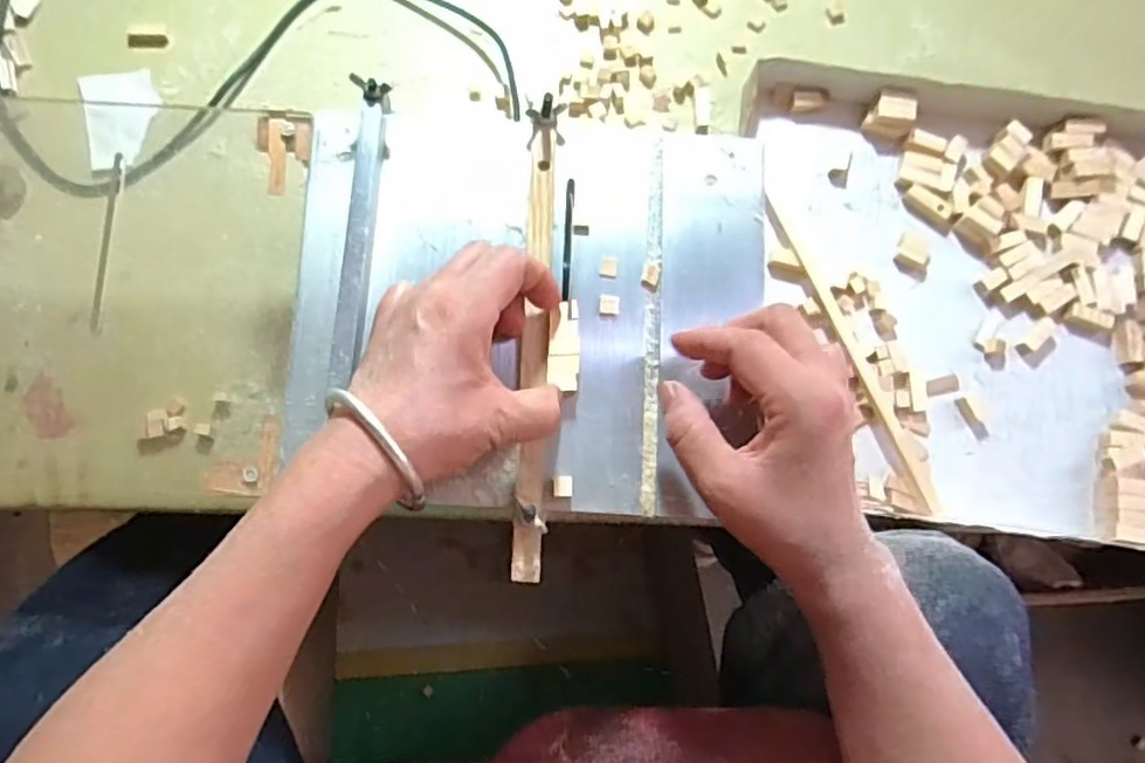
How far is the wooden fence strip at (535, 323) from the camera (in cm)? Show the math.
Edge pixels: (547, 121), (524, 585)
True size ~ 25.6 cm
Size in pixels = sqrt((547 - 524)**2 + (585 - 121)**2) = 465 px
Focal length ~ 680 px
Distance = focal length * true size / size in pixels = 680 * 25.6 / 465 = 37.4 cm
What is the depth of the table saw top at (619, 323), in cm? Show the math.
Edge pixels: (294, 298), (765, 298)
True size ~ 26.2 cm
Size in pixels = 765 - 294 = 471 px
Distance = focal length * true size / size in pixels = 680 * 26.2 / 471 = 37.8 cm
